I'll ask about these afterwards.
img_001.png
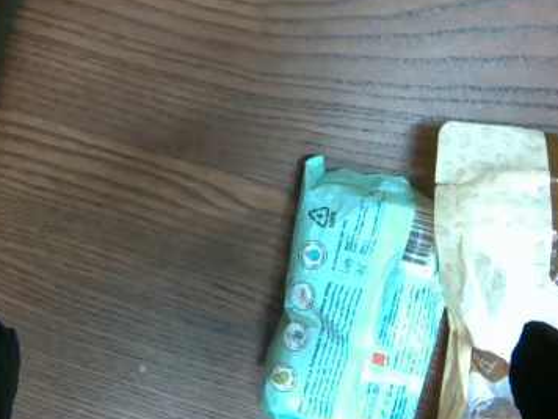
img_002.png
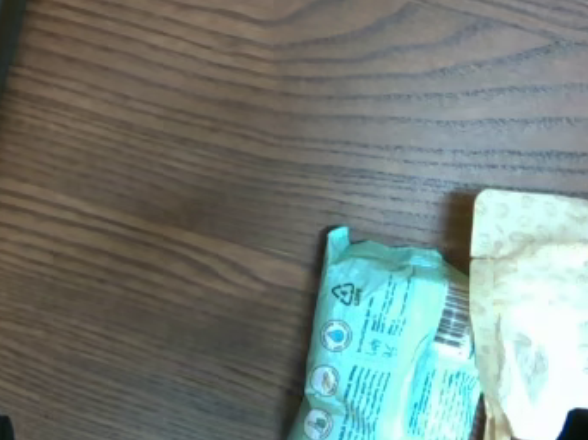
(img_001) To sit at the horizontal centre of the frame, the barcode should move left.
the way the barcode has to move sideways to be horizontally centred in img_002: left.
